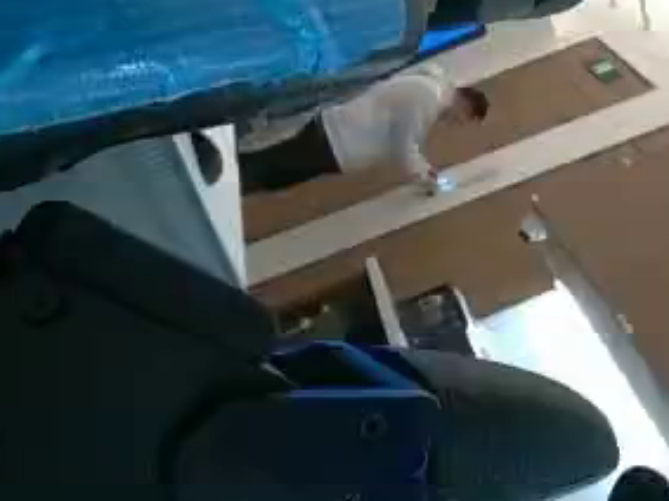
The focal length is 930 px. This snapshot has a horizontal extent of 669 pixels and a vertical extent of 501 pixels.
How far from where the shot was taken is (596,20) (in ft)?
17.20

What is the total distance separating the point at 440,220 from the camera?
402.7 cm

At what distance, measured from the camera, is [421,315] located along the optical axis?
3.66 metres

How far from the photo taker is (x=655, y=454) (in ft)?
8.83

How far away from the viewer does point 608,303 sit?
10.402 ft

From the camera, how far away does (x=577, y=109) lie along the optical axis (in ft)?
14.79

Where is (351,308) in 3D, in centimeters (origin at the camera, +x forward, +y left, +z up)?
(387.3, -7.6, -24.1)

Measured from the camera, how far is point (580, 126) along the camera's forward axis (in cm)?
438.5

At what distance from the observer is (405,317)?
369.4 cm

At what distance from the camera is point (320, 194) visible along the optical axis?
4.68 m
